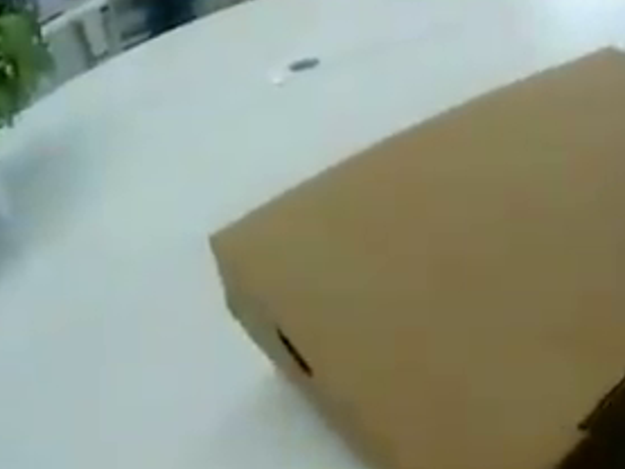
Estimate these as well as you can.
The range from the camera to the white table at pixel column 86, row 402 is 27.3 centimetres.
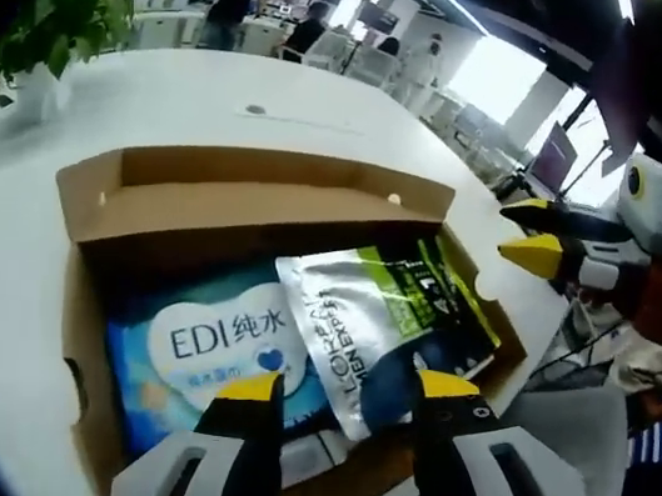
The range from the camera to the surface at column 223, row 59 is 62.9 centimetres.
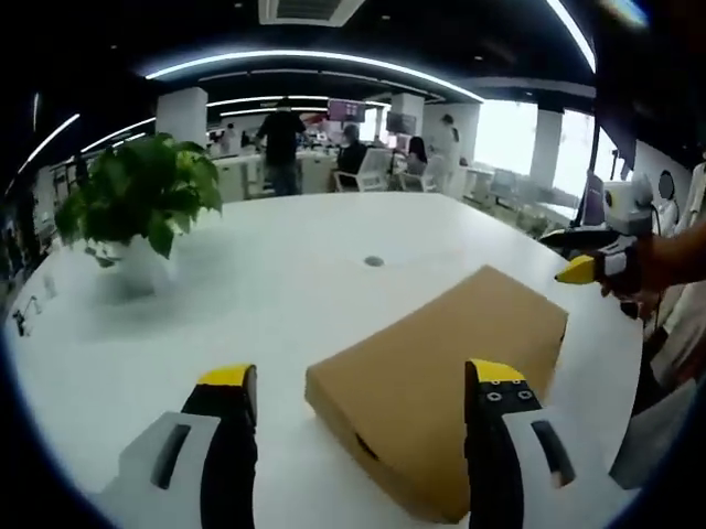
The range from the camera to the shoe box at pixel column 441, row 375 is 16.0 centimetres.
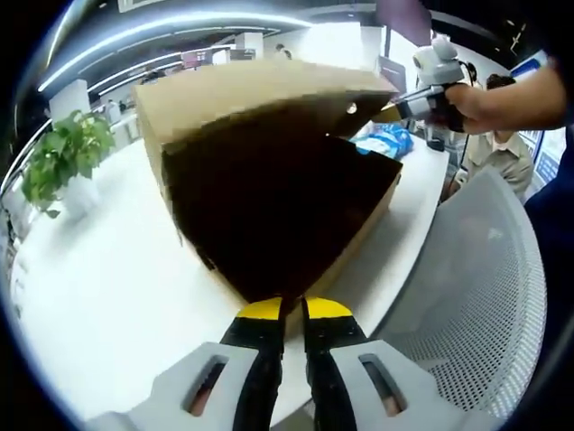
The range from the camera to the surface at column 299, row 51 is 358.9 centimetres.
